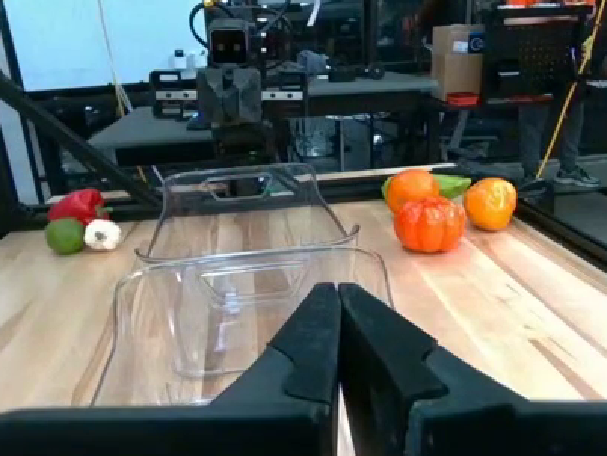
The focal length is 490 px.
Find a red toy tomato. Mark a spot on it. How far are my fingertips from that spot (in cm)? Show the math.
Where the fingertips would meet: at (344, 305), depth ≈ 10.9 cm
Red toy tomato: at (431, 219), depth ≈ 56.4 cm
Ahead = object depth - fingertip depth = 56.4 - 10.9 = 45.5 cm
Right of the fingertips ≈ 14.3 cm
Down from the fingertips ≈ -2.1 cm
Straight-line distance = √(ahead² + right² + down²) = √(45.5² + 14.3² + (-2.1)²) = 47.7 cm
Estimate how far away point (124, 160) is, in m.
1.07
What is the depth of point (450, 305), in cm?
46.5
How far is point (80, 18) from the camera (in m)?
2.28
